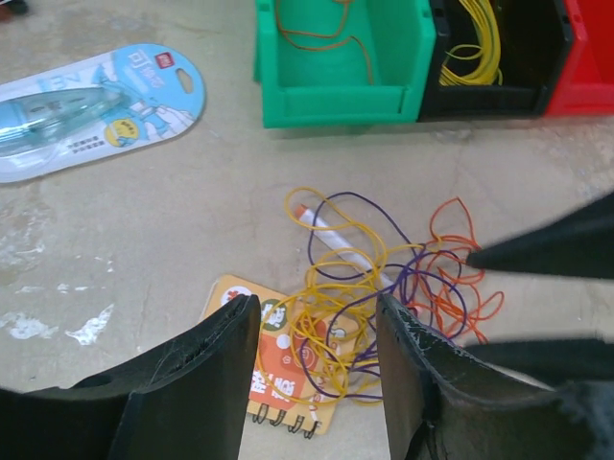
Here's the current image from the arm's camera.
Input: How far does the black bin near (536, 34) sit to either side of the jaws?
Output: Right: 17.5 cm.
Input: Looking down the gripper's axis, how far ahead of the tips is the correction-tape pack near (115, 103)?
Output: About 18.5 cm.
Input: Left or right of the gripper: the small spiral notebook?
Output: Left.
Input: Robot, how far forward along the tool axis is the black bin from your fingertips?
Output: About 27.5 cm.
Input: The correction-tape pack near (115, 103), left or right of the fingertips, and how much?
Output: Left: 15.1 cm.
